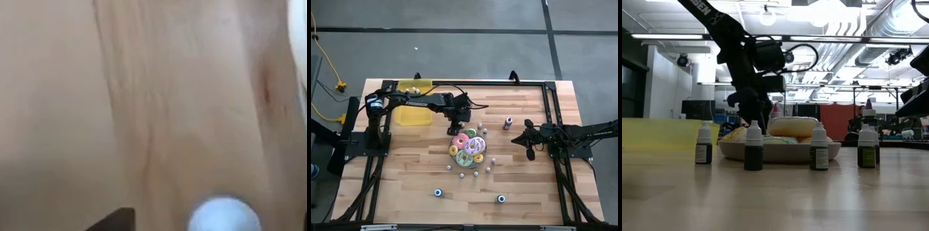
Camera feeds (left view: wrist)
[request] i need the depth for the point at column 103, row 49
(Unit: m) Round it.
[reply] About 0.14 meters from the camera.
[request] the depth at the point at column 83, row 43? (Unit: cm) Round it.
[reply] Maybe 14 centimeters.
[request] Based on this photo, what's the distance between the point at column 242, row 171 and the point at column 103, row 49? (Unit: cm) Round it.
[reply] 6 centimeters or so.
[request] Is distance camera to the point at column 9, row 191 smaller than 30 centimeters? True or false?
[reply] True.
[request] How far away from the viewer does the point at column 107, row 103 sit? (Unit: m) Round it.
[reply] The point at column 107, row 103 sits about 0.14 meters away.
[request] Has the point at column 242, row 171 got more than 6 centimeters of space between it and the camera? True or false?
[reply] True.
